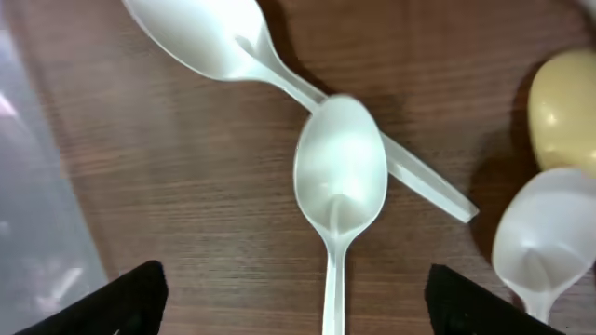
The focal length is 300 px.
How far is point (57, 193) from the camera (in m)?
0.16
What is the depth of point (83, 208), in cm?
16.1
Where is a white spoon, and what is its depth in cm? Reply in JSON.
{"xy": [340, 177], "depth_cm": 11.8}
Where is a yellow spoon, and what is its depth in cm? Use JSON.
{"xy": [562, 93], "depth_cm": 10.5}
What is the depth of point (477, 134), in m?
0.12
